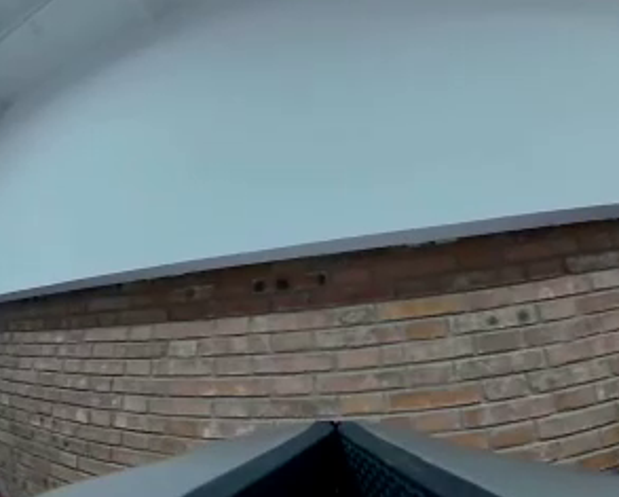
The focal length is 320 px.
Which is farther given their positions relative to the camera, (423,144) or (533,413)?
(423,144)

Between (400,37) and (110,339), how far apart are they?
63.20 inches

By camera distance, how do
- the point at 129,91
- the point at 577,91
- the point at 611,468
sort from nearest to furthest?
the point at 611,468 → the point at 577,91 → the point at 129,91

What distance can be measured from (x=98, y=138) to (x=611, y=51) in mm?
2288

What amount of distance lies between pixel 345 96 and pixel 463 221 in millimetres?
591

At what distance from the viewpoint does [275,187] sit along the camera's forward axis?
0.948 meters

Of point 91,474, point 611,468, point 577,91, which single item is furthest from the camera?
point 91,474

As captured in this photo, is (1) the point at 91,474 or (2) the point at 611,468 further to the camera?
(1) the point at 91,474

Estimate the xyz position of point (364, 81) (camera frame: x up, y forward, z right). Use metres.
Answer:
(0.586, 1.034, 0.181)

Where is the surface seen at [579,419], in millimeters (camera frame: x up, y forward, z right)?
(-450, 594, 700)

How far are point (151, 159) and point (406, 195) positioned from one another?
3.168 ft

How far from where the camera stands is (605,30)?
89.0cm

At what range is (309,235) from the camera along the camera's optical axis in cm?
85.5

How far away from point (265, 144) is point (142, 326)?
0.768 meters

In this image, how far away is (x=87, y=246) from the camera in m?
1.110

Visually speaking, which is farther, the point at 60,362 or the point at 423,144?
the point at 60,362

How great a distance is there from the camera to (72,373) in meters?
1.110

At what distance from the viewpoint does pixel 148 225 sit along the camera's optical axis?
1.043 meters

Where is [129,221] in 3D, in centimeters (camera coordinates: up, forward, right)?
(10.2, 108.3, -64.4)

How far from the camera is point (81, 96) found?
5.393 ft

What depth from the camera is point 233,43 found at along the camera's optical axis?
1.353 meters

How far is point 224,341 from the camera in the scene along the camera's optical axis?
3.151 ft

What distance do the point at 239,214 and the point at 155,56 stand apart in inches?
50.40
